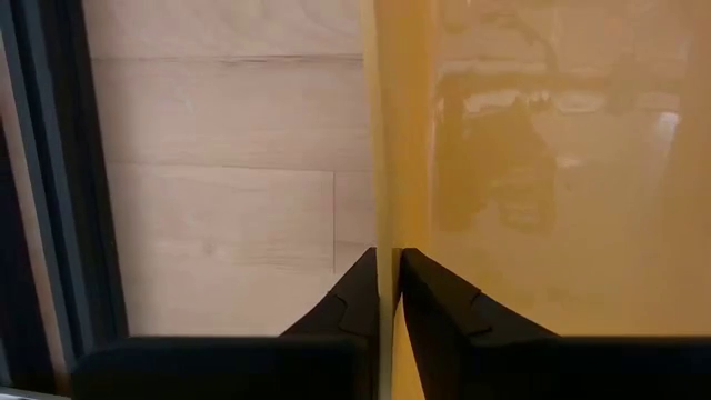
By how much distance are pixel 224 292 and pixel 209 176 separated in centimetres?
5.7

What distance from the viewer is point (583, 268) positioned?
139 millimetres

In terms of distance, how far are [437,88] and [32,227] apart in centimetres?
19.9

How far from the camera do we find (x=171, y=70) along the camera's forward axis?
0.152m

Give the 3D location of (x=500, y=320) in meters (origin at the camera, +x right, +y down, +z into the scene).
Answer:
(0.025, 0.021, 0.063)

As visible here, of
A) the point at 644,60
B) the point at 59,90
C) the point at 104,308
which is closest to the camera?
the point at 644,60

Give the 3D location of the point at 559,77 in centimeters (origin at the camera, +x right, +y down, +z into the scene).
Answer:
(7.1, -4.5, 12.6)

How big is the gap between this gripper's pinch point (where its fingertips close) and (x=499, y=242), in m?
0.056

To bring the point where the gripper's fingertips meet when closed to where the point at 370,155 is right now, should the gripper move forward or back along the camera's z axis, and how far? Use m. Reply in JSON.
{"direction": "forward", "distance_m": 0.036}

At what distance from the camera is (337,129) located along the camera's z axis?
14.6 centimetres

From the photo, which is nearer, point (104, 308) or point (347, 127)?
point (347, 127)

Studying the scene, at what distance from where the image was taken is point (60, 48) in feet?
0.478

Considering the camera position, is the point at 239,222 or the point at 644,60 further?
the point at 239,222

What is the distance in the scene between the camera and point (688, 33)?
0.117 metres

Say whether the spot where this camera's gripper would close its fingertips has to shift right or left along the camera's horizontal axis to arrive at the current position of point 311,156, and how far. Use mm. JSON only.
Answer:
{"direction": "left", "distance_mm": 30}

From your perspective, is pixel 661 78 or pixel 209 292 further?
pixel 209 292

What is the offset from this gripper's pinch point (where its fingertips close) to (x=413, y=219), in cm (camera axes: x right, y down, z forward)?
(1.0, -1.3, 2.2)

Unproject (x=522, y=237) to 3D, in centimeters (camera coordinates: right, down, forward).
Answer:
(6.4, 1.3, 14.0)

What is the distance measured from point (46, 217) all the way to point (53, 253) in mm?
18

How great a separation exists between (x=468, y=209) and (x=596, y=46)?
7.1 cm

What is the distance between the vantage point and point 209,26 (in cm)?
14.5

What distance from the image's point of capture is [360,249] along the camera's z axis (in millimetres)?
156

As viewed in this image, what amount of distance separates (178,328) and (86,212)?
0.234 feet

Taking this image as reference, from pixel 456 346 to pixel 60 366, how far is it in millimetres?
220

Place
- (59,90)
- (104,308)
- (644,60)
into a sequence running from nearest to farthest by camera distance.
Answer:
(644,60) < (59,90) < (104,308)

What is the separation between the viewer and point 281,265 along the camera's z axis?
0.165 m

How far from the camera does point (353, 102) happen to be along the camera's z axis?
14.2 centimetres
